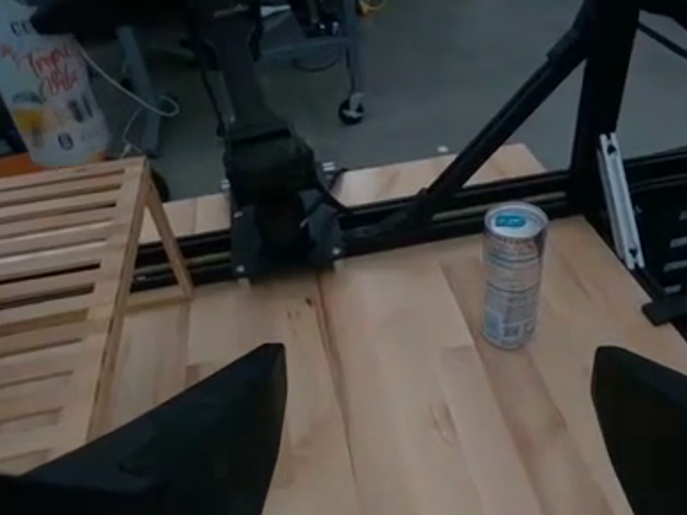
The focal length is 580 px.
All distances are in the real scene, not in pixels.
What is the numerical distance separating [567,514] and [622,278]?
285 mm

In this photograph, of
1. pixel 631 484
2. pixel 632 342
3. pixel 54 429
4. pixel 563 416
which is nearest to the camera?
pixel 631 484

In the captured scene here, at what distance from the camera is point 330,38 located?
3014 mm

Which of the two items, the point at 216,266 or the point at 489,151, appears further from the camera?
the point at 216,266

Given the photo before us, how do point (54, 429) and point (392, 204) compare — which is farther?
point (392, 204)

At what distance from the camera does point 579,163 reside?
0.655 m

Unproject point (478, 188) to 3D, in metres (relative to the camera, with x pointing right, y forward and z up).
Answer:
(0.174, 0.721, 0.088)

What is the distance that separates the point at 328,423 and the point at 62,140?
0.993 ft

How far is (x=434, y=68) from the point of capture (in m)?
3.328

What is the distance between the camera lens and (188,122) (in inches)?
121.61

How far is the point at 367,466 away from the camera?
1.514 ft

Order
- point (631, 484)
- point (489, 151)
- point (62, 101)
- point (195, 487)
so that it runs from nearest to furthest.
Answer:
point (195, 487) → point (631, 484) → point (62, 101) → point (489, 151)

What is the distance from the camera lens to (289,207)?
0.634m

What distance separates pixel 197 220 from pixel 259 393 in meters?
0.705

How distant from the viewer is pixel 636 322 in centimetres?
54.3

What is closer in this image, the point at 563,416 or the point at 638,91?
the point at 563,416

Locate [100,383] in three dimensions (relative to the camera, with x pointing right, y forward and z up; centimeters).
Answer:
(-14.1, 34.7, -7.4)

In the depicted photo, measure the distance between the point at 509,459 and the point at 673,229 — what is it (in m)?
0.445

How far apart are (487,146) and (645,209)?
9.67 inches

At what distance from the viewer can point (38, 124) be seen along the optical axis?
42.5cm

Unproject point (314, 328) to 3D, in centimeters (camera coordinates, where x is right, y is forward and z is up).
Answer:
(-2.8, 59.2, -7.3)

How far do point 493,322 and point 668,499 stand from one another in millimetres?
457

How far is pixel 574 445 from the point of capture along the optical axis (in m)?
0.449
